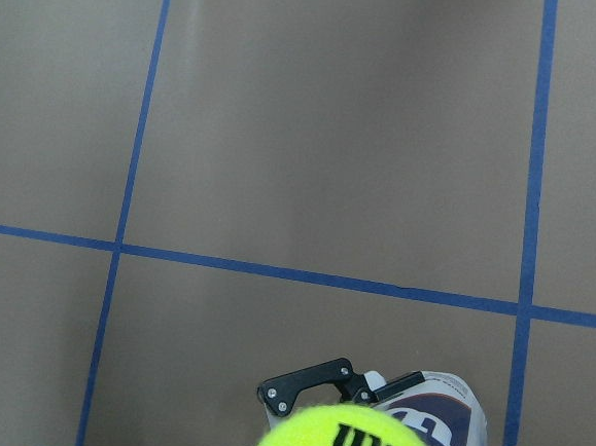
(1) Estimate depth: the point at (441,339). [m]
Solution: 0.382 m
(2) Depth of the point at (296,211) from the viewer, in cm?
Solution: 44.5 cm
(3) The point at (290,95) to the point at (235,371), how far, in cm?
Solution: 27.0 cm
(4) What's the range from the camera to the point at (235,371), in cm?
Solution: 44.2 cm
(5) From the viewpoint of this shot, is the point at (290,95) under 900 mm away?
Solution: yes
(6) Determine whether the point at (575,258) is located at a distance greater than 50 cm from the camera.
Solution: no
